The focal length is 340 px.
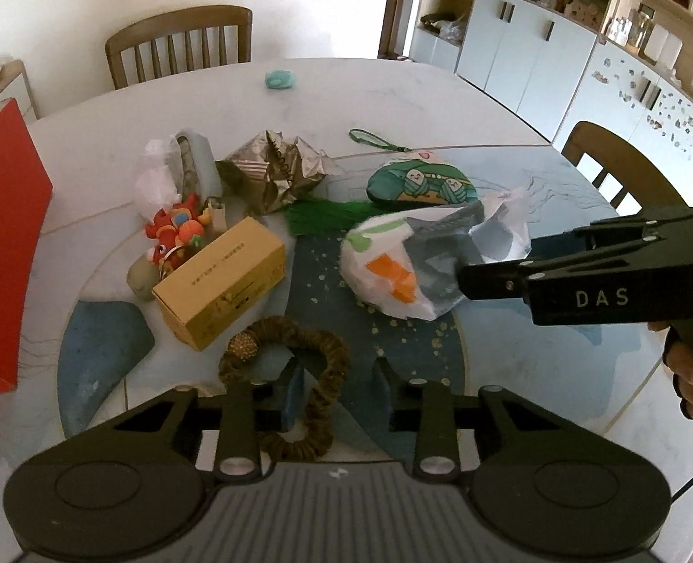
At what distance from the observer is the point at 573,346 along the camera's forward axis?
0.20 meters

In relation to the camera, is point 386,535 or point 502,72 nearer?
point 386,535

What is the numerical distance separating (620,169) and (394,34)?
9.205 feet

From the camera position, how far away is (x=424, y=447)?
0.07 meters

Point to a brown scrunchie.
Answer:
(309, 381)

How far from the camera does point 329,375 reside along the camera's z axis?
153mm

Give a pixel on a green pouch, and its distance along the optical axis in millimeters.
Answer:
(421, 185), 218 millimeters

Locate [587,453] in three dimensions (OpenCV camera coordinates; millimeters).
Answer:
(52, 37, 53)

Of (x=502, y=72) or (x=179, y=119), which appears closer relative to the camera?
(x=179, y=119)

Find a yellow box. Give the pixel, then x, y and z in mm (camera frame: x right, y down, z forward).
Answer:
[222,281], at (-59, 0, 157)

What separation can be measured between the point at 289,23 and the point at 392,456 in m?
1.23

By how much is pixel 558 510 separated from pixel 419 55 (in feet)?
10.25

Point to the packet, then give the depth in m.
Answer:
(414,262), 0.161 m

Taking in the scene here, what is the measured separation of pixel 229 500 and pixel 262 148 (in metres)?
0.19

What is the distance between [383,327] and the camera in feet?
0.62

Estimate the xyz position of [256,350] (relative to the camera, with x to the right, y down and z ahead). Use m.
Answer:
(-0.045, 0.034, 0.163)

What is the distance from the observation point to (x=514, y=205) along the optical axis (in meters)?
0.17

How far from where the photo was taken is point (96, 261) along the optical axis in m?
0.19

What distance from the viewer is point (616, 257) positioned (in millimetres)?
104

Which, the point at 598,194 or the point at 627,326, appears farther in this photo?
the point at 598,194

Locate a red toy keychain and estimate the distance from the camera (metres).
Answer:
(176, 226), 0.177 metres

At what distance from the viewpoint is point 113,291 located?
0.18 m
